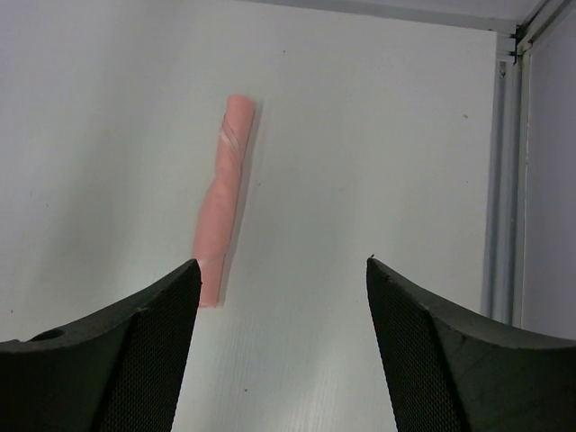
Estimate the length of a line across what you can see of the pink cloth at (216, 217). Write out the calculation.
Actual size ~ 26.8 cm
Edges: (200, 305), (239, 94)
Size in pixels = sqrt((239 - 200)**2 + (305 - 94)**2) = 215 px
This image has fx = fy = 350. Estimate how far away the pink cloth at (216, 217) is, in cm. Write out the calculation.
Distance from the camera = focal length * actual size / size in pixels = 350 * 26.8 / 215 = 43.6 cm
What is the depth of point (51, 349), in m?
0.064
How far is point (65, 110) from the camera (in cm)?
49.1
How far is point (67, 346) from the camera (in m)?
0.067
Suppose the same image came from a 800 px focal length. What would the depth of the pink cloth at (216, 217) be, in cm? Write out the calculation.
Distance from the camera = focal length * actual size / size in pixels = 800 * 26.8 / 215 = 99.7 cm
